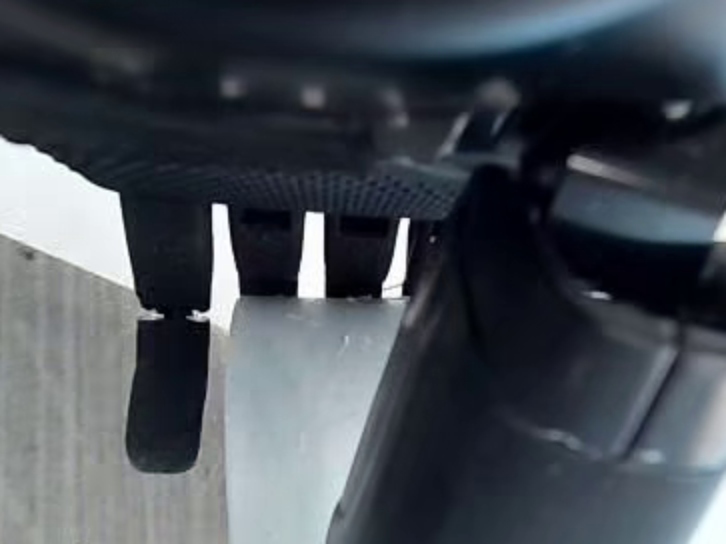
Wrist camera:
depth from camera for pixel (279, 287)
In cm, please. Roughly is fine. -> 14 cm from the camera.
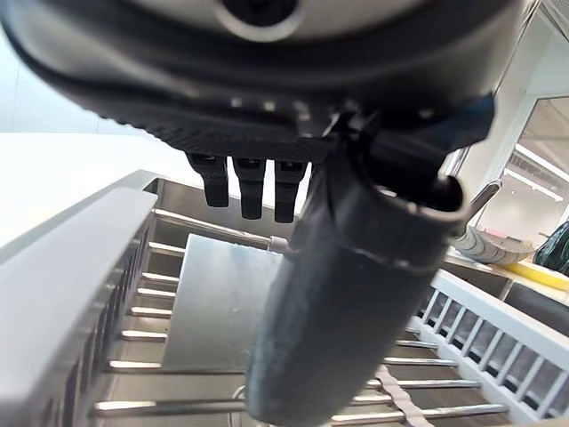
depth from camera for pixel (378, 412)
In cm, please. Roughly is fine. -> 20 cm from the camera.
